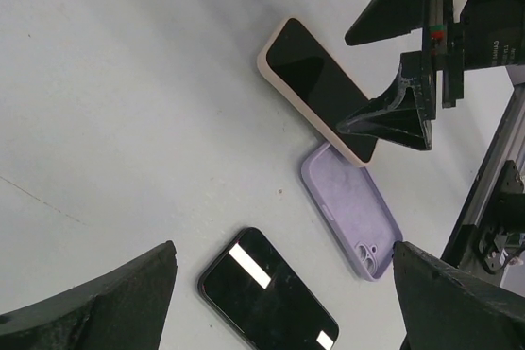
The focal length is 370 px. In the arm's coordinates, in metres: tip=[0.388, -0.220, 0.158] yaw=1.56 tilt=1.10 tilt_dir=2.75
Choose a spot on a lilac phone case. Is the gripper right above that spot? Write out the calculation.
Lilac phone case: at (343, 189)
Where the gripper would land: (166, 247)
Error right in the image ≈ 0.179 m
Error up in the image ≈ 0.056 m
Image right, in the arm's axes = (cos(yaw), sin(yaw)) = (cos(1.56), sin(1.56)) = (0.011, 1.000)
Image up, in the arm's axes = (-sin(yaw), cos(yaw)) = (-1.000, 0.011)
Move = error right × image right + error up × image up = 0.179 × (0.011, 1.000) + 0.056 × (-1.000, 0.011) = (-0.054, 0.180) m
Target = tip + move = (0.388, -0.220) + (-0.054, 0.180) = (0.334, -0.040) m
Length of the move = √((-0.054)² + 0.180²) = 0.188 m
Lined up (within 0.02 m)? 0.188 ≥ 0.02, so no
